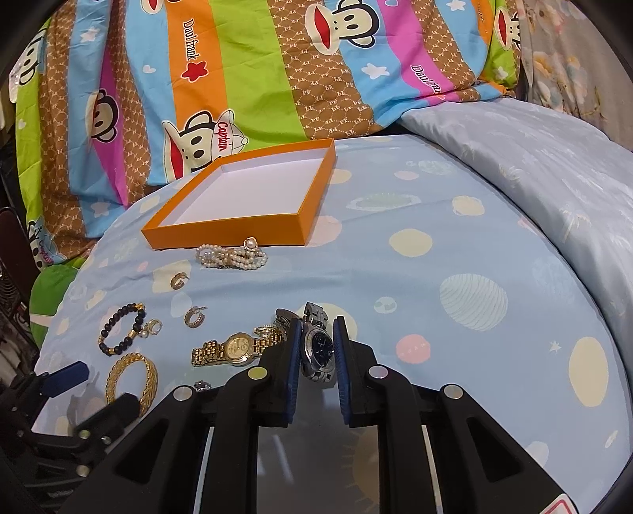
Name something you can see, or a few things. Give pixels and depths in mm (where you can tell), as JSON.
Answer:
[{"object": "pale blue duvet", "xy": [533, 158]}, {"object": "silver watch", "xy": [316, 348]}, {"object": "gold watch", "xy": [233, 348], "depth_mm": 143}, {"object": "gold bangle", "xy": [130, 375]}, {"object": "empty orange box", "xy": [222, 233], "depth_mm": 211}]

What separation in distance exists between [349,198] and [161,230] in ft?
0.682

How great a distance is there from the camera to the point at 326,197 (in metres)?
0.259

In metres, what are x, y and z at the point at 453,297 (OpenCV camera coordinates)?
(0.089, 0.020, 0.143)

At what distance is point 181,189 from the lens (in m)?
0.301

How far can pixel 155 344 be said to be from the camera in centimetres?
15.9

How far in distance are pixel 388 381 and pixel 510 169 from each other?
0.884 ft

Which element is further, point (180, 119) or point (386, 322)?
point (180, 119)

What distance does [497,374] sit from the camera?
100 mm

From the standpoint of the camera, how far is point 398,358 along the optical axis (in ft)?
0.407

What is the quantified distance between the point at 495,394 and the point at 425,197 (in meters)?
0.194

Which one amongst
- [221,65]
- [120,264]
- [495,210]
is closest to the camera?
[495,210]

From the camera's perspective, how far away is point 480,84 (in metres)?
0.449

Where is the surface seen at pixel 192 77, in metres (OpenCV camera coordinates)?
(-0.302, -0.454, 0.400)

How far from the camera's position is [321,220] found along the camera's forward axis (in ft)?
0.750

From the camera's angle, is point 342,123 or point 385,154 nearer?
point 385,154

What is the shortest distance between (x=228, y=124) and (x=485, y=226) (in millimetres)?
526

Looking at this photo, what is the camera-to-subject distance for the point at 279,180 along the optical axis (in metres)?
0.316
